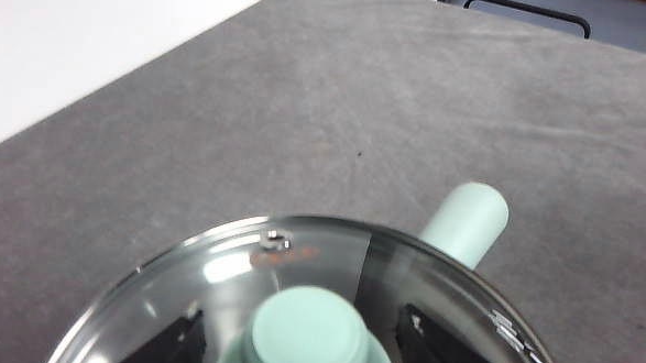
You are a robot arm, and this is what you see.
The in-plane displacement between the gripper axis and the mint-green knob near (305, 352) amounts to 0.000 meters to the left and 0.001 meters down.
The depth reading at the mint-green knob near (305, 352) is 0.114 meters.
